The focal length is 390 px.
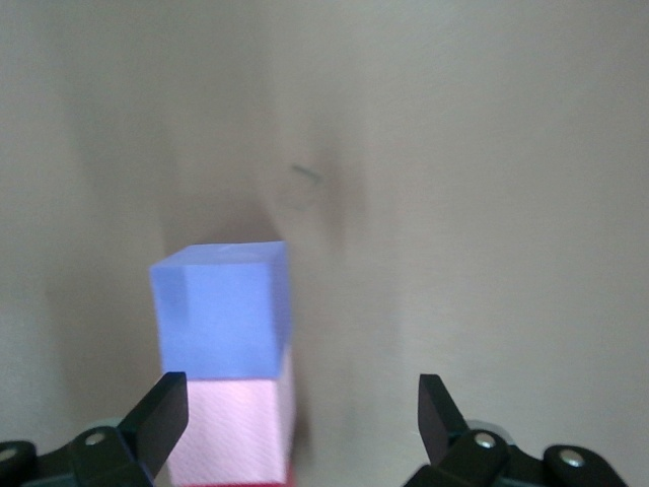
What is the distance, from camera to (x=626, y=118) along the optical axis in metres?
0.23

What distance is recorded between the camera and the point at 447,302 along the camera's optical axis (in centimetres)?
25.0

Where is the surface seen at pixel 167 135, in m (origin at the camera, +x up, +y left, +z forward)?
(0.067, 0.095, 0.232)

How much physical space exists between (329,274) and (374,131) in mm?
91

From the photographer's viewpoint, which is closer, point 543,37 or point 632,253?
point 543,37

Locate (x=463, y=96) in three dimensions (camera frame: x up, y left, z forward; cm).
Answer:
(8.8, -7.9, 22.7)

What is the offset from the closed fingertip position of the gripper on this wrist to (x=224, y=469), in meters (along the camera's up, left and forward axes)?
(-0.055, 0.044, 0.042)

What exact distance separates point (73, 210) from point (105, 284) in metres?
0.05

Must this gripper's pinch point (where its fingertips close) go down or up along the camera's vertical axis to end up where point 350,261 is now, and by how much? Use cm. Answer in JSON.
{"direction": "up", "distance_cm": 5.4}

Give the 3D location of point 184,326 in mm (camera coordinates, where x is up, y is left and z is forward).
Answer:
(-38, 70, 192)

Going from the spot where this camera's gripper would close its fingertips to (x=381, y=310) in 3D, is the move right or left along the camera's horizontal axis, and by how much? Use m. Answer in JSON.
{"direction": "right", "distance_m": 0.045}

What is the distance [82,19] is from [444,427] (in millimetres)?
272

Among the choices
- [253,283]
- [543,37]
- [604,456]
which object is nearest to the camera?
[253,283]

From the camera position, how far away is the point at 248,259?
19.5 centimetres

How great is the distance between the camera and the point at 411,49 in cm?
22.2

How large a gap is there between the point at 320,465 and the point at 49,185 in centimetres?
25.5

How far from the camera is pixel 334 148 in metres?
0.23

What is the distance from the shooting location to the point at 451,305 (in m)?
0.25

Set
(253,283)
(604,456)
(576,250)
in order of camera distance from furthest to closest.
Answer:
(604,456) → (576,250) → (253,283)

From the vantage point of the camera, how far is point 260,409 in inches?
7.84

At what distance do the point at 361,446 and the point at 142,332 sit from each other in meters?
0.17

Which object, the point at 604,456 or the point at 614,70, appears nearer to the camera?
the point at 614,70

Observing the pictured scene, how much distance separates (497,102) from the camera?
227 millimetres

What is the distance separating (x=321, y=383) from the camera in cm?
26.2

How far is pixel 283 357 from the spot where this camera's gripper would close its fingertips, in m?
0.06

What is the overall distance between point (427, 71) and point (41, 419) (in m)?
0.34

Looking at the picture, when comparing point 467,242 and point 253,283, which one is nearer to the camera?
point 253,283
